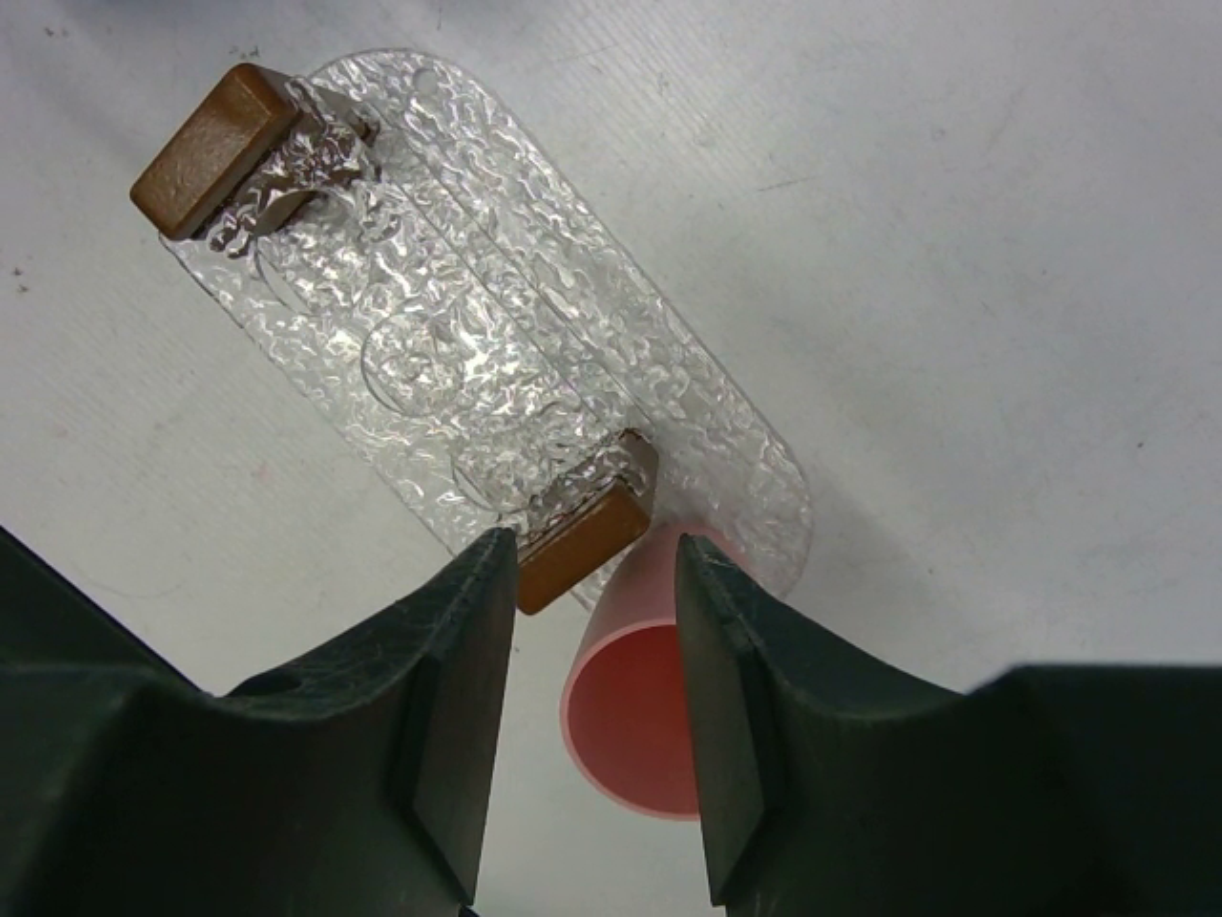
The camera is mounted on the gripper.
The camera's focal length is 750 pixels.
<question>Which of the round pink cup near (625,726) and the brown block near (249,113) is the camera farther from?</question>
<answer>the round pink cup</answer>
<question>Longest side of the brown block near (249,113) — how long?</question>
<answer>61 mm</answer>
